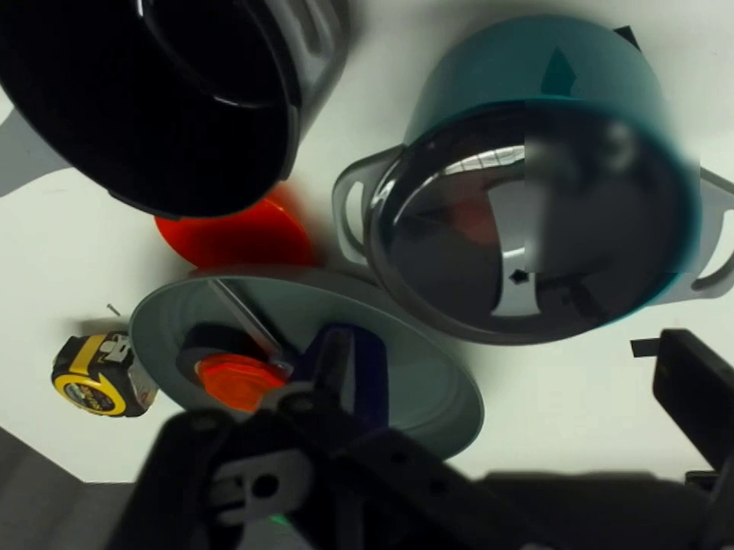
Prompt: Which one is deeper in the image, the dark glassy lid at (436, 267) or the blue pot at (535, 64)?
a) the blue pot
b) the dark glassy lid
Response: b)

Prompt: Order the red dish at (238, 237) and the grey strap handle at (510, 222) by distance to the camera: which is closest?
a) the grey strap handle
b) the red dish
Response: a)

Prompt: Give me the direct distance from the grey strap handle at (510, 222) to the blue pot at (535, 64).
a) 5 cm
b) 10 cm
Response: a)

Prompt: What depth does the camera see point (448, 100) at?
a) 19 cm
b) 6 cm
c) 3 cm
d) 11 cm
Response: a)

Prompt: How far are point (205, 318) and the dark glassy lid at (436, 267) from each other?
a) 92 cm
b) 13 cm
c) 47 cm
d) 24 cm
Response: d)

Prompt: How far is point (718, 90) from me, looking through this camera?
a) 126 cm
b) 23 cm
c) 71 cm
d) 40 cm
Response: b)

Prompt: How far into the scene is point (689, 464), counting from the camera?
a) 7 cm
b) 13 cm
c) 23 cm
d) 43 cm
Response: d)

